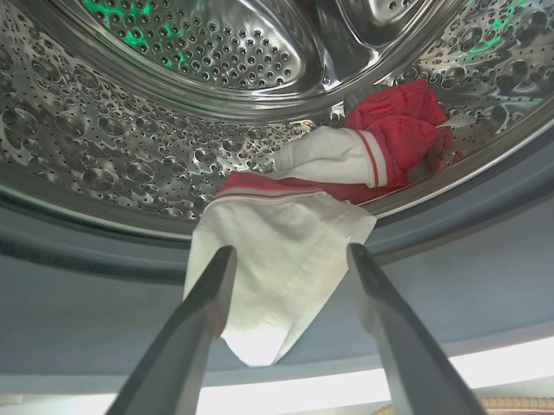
Input: Which has the larger depth value, pixel 302,158 or pixel 249,213?
Output: pixel 302,158
Input: How far away from the viewer does pixel 110,40 sit?
Output: 34.6 cm
Input: distance camera pixel 373,136
Output: 25.1 cm
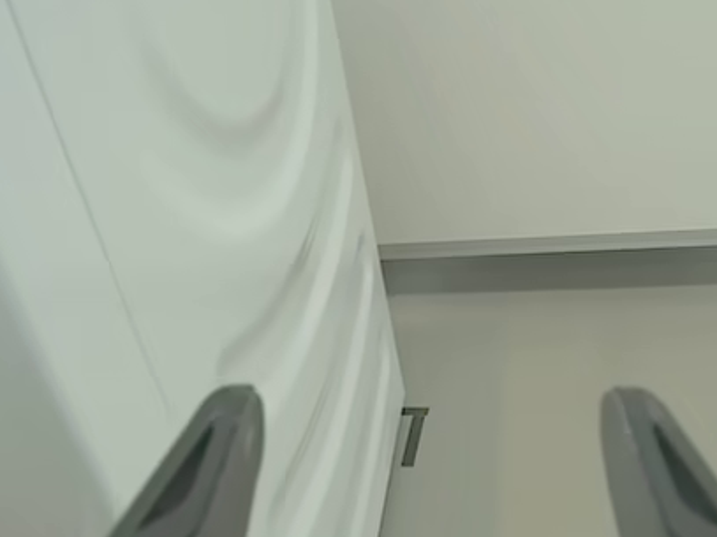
Input: Which has the larger depth value, pixel 684,282 or pixel 41,446?
Output: pixel 684,282
Input: How far away from the viewer does pixel 532,101 sit?
Output: 85.4 cm
Input: distance camera pixel 441,97
Output: 86.9 cm
